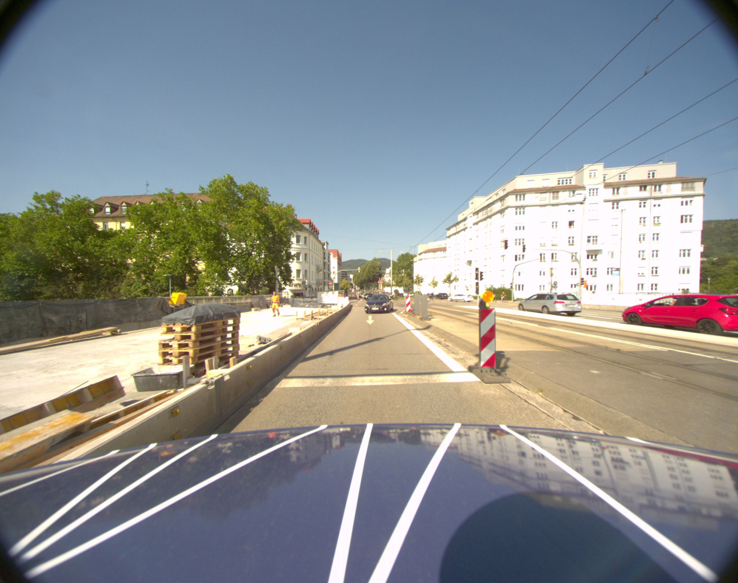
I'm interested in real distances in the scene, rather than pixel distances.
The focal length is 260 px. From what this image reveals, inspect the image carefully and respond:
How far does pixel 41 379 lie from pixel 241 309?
18.5m

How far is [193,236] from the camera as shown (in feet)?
95.7

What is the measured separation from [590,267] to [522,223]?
13.9 m

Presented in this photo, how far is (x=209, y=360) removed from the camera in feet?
16.6

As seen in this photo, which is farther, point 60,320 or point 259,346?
point 60,320

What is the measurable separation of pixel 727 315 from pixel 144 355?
60.3ft

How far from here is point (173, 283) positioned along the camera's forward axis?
31.3m

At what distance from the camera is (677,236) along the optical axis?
141 feet

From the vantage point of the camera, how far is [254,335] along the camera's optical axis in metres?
11.5

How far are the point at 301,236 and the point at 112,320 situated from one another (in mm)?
42430

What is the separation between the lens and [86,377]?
225 inches

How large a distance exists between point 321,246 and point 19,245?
1839 inches

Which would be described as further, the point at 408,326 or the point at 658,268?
the point at 658,268

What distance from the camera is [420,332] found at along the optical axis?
10449mm

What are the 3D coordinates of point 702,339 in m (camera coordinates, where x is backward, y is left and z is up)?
(-7.95, -10.20, -1.37)

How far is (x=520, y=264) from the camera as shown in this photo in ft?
157

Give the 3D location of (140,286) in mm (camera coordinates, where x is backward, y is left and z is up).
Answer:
(-33006, 29333, 968)

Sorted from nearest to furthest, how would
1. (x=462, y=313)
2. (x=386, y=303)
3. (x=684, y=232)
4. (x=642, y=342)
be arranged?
(x=642, y=342) < (x=462, y=313) < (x=386, y=303) < (x=684, y=232)

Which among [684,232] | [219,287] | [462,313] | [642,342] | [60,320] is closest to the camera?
[642,342]

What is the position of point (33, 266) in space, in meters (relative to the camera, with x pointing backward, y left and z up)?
(-31.25, 40.65, 3.40)

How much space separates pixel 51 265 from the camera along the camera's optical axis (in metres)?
39.0

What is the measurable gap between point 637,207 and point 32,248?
8759 centimetres

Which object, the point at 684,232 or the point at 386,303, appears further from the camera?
the point at 684,232
